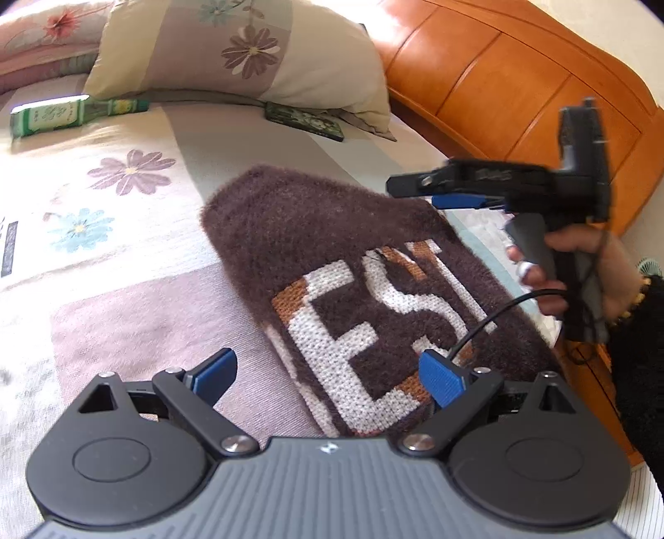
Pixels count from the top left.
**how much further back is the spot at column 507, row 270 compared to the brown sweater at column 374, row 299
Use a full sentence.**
Relative to the brown sweater at column 374, row 299, the spot at column 507, row 270 is further back by 10.7 in.

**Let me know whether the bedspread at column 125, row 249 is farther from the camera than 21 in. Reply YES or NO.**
NO

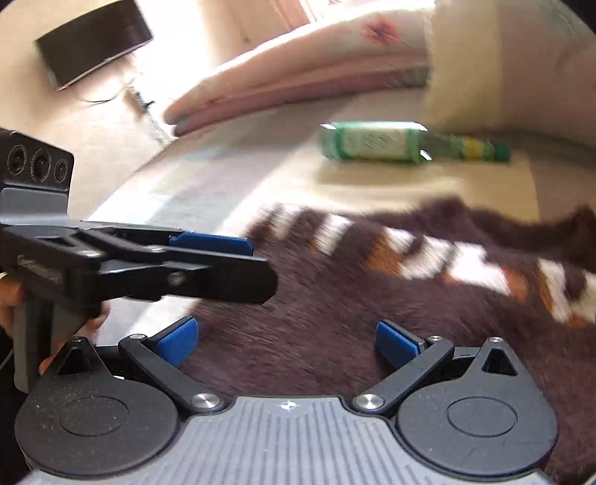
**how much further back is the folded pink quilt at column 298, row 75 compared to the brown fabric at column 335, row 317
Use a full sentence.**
Relative to the brown fabric at column 335, row 317, the folded pink quilt at column 298, row 75 is further back by 16.2 in.

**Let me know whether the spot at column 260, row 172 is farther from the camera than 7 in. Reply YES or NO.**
YES

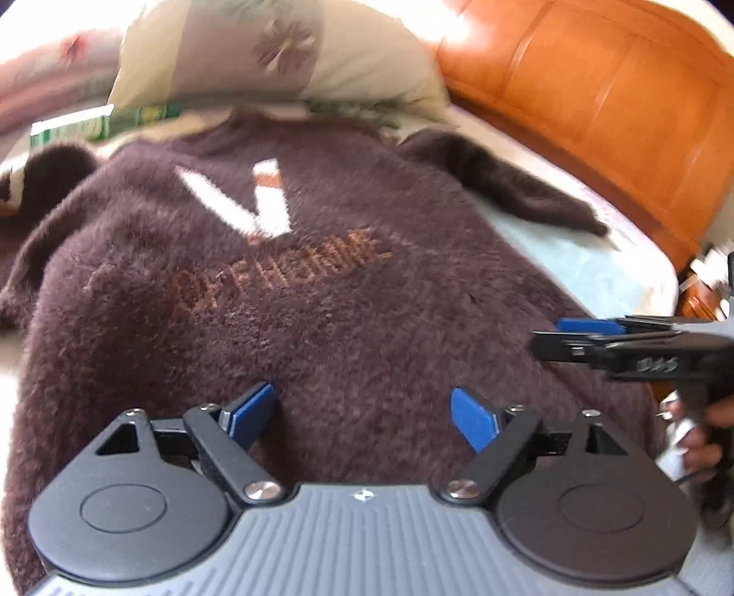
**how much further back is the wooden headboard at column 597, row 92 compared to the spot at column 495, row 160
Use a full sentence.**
Relative to the spot at column 495, row 160, the wooden headboard at column 597, row 92 is further back by 7.2 in.

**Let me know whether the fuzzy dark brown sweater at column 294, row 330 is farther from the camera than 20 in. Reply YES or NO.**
NO

